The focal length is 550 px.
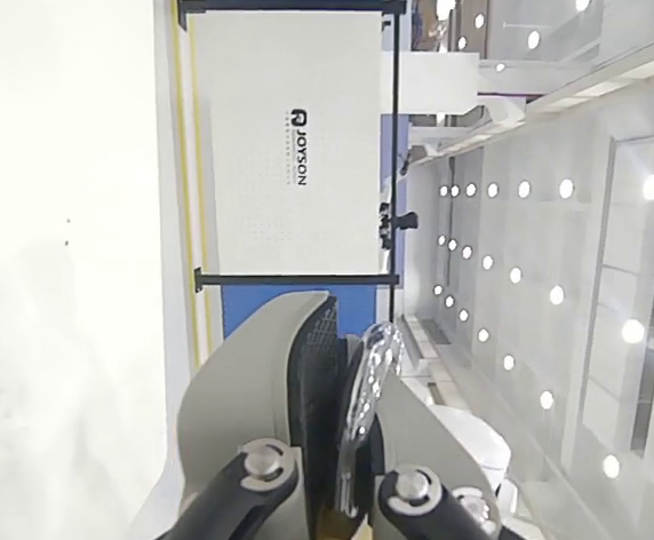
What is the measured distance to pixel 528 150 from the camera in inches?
459.22

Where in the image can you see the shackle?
(371, 378)

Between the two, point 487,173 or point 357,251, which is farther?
point 487,173

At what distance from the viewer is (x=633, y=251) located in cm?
942.1

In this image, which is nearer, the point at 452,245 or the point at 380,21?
the point at 380,21

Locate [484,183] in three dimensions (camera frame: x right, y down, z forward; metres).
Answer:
(3.470, -1.886, 12.254)

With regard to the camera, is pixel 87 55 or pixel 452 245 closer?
pixel 87 55

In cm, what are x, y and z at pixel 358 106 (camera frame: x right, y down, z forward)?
(18.1, -90.9, 323.0)

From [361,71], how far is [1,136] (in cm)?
304.6

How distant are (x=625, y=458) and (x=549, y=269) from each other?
12.725 feet

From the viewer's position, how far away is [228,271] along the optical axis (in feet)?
11.38

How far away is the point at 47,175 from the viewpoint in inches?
15.78

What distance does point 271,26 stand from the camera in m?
3.18

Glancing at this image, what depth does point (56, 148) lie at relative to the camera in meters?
0.41

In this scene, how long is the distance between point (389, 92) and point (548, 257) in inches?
344.49

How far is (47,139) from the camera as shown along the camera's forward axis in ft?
1.31

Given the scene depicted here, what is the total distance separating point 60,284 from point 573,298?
10.99 meters

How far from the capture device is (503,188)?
1215.9 centimetres
